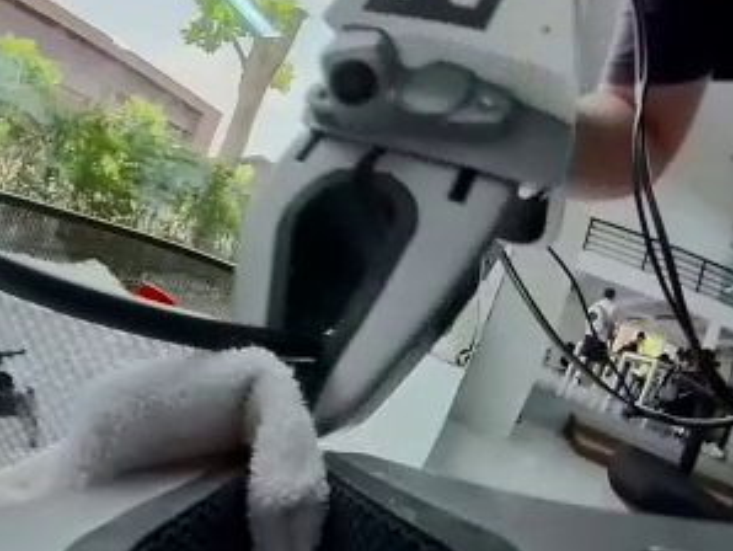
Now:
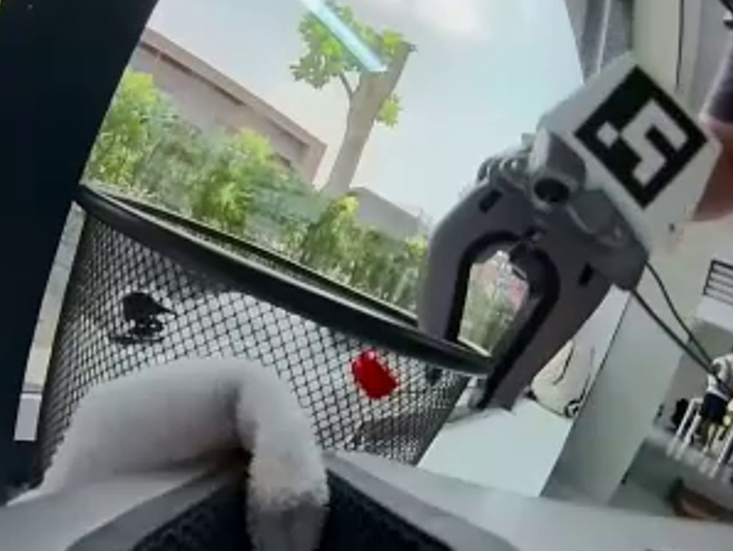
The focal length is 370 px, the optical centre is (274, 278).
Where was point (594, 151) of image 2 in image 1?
moved
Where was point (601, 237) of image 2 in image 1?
moved
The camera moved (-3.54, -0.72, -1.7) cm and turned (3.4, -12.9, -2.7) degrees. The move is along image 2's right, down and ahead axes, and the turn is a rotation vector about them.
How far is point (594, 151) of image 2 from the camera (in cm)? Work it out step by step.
In image 1: it moved, so can't triangulate
Estimated depth ≈ 14.1 cm
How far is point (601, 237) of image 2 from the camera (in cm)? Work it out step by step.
In image 1: it moved, so can't triangulate
Estimated depth ≈ 15.5 cm
